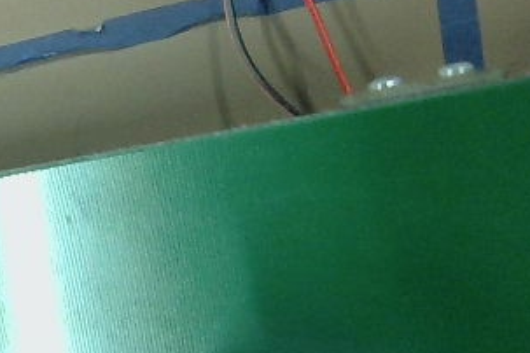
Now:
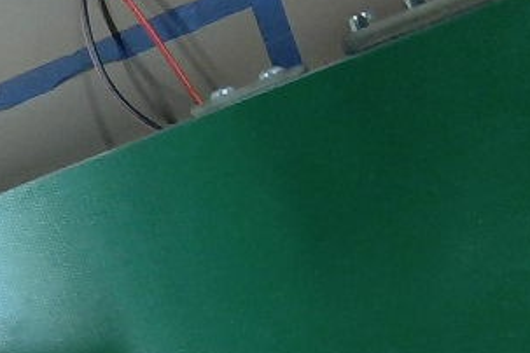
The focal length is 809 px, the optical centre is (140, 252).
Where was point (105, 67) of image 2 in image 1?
[239, 21]
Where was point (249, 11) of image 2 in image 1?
out of view
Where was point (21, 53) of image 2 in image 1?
out of view
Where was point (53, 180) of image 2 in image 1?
[152, 153]
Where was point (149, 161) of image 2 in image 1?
[277, 152]
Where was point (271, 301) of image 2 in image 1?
out of view
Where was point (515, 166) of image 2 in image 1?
out of view
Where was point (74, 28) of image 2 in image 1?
out of view
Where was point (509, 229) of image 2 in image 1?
out of view
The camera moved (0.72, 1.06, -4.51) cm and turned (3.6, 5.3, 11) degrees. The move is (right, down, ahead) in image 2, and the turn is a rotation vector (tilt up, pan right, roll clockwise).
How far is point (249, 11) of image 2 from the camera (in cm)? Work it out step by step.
Same point in image 1: out of view, so can't triangulate
Depth by eye ≈ 28.2 cm
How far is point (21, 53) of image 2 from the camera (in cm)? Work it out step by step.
Same point in image 1: out of view, so can't triangulate
Depth by eye ≈ 30.3 cm
